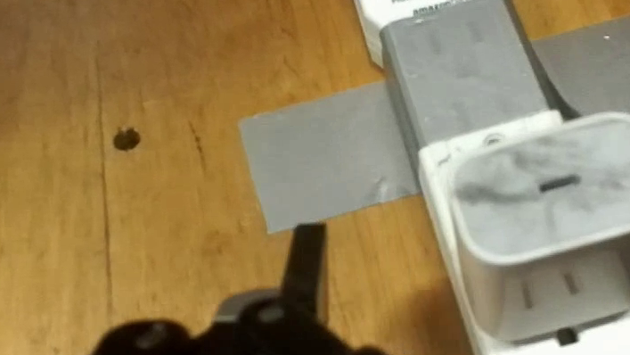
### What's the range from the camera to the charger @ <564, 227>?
Close to 0.121 m.

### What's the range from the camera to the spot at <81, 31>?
Close to 0.273 m.

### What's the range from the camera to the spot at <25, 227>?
Close to 0.234 m.

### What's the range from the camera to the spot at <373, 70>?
Close to 0.238 m.

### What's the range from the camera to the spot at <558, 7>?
Close to 0.236 m.

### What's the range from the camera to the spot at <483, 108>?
Close to 0.189 m.

